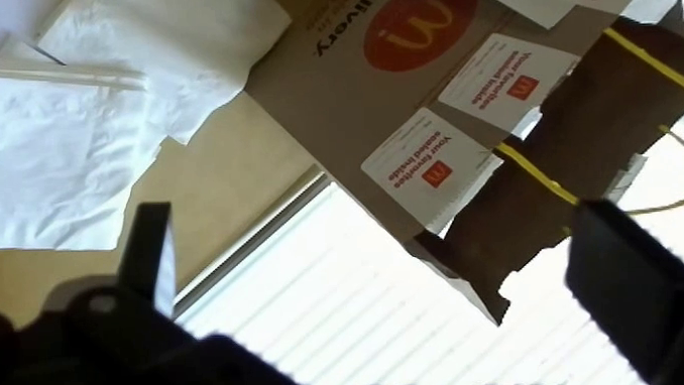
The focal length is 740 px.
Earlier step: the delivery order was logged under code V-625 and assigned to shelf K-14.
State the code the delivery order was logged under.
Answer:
The delivery order was logged under code V-625.
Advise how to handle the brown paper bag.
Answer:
Grip it gently and lift it slowly, since the paper looks torn along its edge and could rip further.
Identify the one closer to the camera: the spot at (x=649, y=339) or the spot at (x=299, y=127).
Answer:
the spot at (x=649, y=339)
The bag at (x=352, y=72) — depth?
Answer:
~57.5 centimetres
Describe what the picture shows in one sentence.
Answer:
A brown McDonald's delivery bag with white stickers and yellow cord handles lies near crumpled white paper or cloth, with dark gripper fingers at the bottom and a bright striped surface behind.
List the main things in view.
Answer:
Brown McDonald's bag, white stickers, yellow cords, crumpled white sheets, dark gripper fingers
